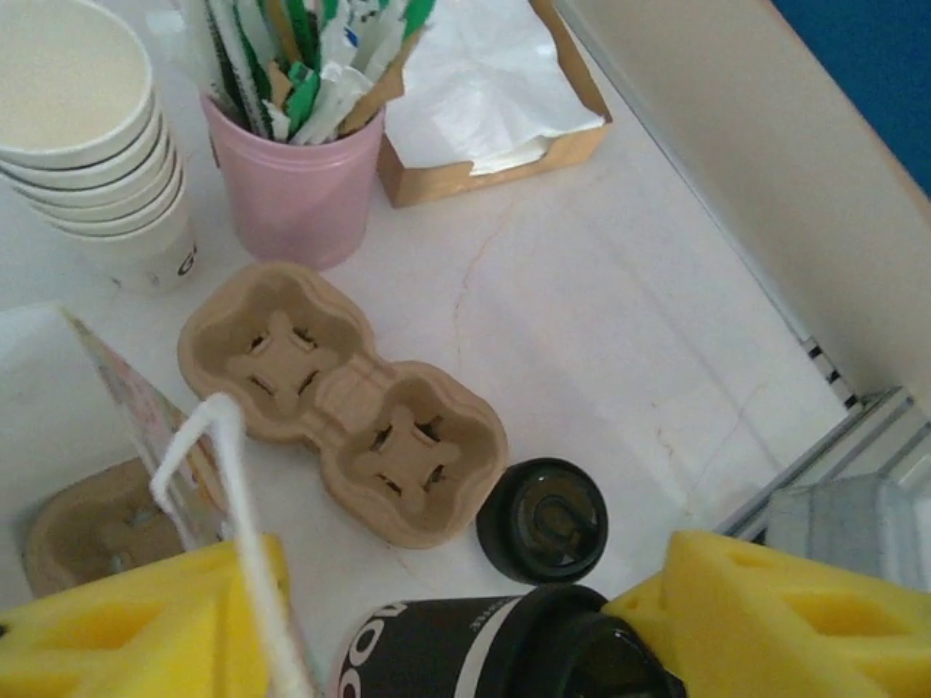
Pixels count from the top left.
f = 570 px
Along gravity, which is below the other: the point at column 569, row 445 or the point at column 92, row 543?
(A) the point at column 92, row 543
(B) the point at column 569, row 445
B
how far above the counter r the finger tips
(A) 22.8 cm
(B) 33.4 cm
B
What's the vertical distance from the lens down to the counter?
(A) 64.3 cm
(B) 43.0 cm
B
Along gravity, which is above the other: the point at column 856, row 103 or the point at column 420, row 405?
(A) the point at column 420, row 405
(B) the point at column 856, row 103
B
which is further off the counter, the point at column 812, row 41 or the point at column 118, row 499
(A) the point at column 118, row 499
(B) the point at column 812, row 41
B
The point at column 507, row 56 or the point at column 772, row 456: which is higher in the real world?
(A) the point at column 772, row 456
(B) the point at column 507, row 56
B
